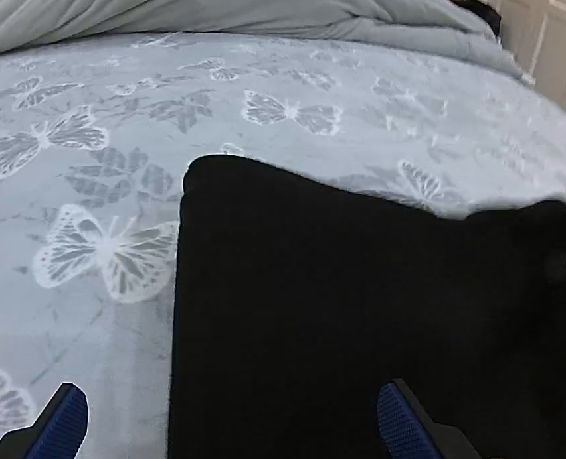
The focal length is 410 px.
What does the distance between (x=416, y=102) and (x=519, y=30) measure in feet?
5.829

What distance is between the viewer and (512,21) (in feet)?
5.870

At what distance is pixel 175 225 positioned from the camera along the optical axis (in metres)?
0.298

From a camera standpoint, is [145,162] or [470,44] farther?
[470,44]

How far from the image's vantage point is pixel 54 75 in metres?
0.567

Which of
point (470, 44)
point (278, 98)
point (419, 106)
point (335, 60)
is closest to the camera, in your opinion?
point (278, 98)

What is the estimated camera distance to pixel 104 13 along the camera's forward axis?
0.723 meters

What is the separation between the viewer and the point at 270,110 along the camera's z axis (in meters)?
0.493

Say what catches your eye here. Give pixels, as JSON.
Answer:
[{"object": "black pants", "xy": [332, 363]}]

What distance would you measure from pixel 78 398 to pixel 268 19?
905 millimetres

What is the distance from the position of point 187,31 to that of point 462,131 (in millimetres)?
629

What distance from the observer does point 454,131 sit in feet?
1.809

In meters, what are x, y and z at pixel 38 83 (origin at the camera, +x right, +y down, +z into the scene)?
(-0.377, -0.246, 0.542)

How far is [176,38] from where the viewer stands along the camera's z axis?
0.784m

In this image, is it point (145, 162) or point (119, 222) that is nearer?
point (119, 222)

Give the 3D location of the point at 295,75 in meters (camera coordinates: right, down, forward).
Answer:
(0.024, -0.248, 0.629)

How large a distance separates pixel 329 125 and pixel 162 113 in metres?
0.196

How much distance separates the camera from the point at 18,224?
276 millimetres
